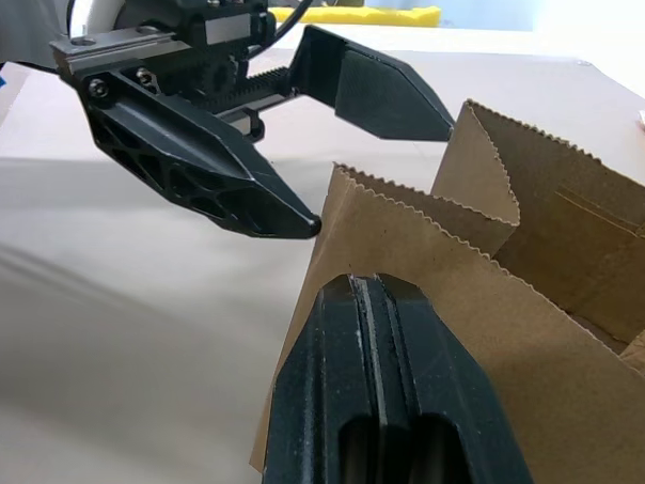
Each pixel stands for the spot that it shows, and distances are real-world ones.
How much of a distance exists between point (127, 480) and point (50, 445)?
0.036 m

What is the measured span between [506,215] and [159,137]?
9.0cm

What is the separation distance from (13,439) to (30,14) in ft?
0.536

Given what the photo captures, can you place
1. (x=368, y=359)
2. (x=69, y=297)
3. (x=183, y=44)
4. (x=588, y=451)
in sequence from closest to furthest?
(x=368, y=359)
(x=588, y=451)
(x=183, y=44)
(x=69, y=297)

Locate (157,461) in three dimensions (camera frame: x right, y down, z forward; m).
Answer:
(-0.065, 0.086, 0.164)

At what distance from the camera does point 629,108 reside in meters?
0.520

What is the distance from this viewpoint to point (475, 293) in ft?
0.291

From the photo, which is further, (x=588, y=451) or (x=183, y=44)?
(x=183, y=44)

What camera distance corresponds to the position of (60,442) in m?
0.167

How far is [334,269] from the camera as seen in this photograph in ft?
0.338

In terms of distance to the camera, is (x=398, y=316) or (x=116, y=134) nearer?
(x=398, y=316)

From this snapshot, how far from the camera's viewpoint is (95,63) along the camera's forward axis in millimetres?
115

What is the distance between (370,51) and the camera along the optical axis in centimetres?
16.2

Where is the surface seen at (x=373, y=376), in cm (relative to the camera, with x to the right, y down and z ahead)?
(0.7, 2.0, 6.1)

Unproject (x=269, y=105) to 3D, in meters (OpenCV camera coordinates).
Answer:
(-0.023, -0.059, 0.184)

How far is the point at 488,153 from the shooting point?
0.116 metres

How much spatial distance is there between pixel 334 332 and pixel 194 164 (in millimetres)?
60

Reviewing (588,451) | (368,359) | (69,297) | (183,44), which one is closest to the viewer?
(368,359)

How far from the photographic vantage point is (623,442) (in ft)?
0.278

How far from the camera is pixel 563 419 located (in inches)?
3.43

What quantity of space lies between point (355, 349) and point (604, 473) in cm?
6.9

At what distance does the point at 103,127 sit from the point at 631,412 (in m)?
0.143

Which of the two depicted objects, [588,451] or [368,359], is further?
[588,451]
